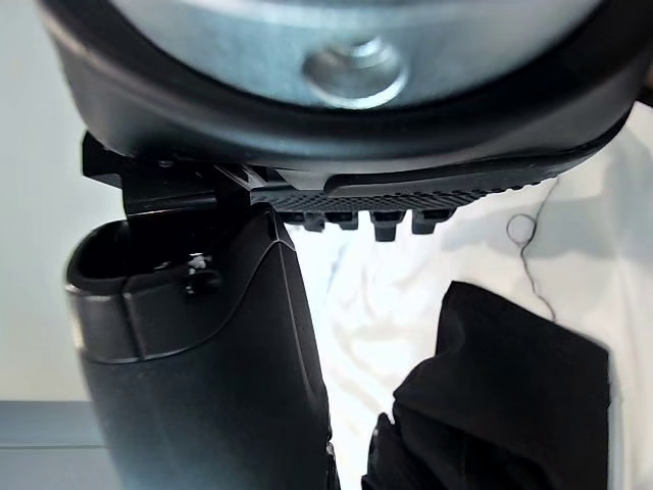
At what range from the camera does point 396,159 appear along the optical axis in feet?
0.181

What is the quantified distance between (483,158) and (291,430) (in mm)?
70

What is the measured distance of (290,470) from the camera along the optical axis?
0.224 feet

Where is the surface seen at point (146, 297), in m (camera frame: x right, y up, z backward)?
(-0.028, -0.007, -0.046)

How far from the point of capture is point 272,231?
0.068m

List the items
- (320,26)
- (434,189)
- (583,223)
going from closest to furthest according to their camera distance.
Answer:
(320,26)
(434,189)
(583,223)

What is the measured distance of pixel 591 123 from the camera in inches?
2.18

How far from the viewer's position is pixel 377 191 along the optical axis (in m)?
0.074

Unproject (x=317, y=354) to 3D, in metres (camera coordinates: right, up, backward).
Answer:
(-0.004, -0.031, -0.091)

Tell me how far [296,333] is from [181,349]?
0.029 m

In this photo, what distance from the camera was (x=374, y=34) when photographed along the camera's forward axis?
0.042 meters

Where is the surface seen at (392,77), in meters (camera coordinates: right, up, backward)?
(0.009, 0.026, -0.047)

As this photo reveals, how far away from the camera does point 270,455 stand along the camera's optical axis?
0.208ft

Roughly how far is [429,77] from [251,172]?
0.126ft

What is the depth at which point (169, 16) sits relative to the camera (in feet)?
0.136

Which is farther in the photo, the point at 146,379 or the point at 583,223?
the point at 583,223

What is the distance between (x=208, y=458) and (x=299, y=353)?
27 millimetres

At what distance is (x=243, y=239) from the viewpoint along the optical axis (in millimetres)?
58

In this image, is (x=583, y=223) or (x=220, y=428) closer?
(x=220, y=428)

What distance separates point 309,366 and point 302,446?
0.017 meters

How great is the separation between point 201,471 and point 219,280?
35 mm

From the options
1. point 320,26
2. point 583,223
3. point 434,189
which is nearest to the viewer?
point 320,26
